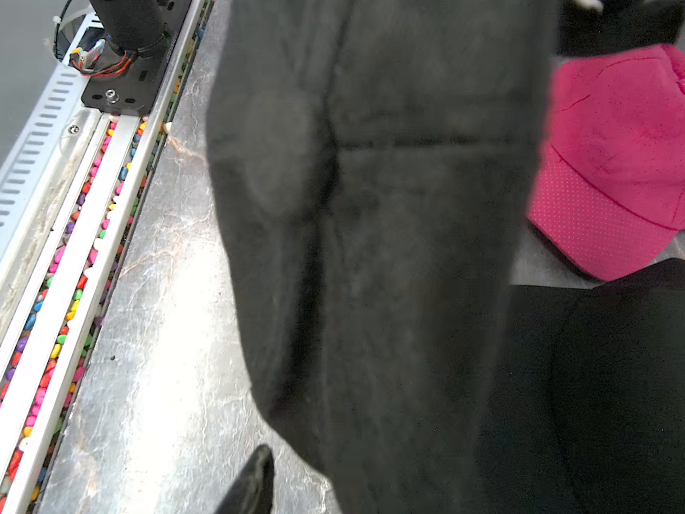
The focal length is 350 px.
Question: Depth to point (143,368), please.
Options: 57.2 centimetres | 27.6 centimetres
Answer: 27.6 centimetres

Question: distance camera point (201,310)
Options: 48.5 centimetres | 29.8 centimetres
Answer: 29.8 centimetres

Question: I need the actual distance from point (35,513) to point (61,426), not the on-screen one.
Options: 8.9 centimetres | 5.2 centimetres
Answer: 5.2 centimetres

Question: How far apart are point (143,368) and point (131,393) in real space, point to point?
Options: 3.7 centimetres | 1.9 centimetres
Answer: 1.9 centimetres

